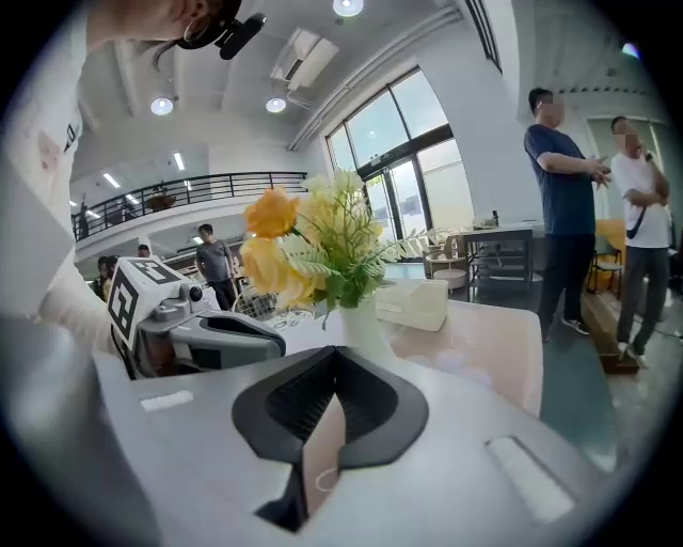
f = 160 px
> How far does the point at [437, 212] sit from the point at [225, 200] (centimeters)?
I'd say 524.0 centimeters.
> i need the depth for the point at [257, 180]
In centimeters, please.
436.2 centimeters or so.
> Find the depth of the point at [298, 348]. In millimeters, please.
Depth: 423 millimeters.
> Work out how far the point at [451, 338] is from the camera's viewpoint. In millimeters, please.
The camera is 326 millimeters from the point at [451, 338].
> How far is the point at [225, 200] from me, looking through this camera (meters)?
Somewhere near 3.701 meters.
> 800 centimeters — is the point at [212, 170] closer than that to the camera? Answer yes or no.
Yes.
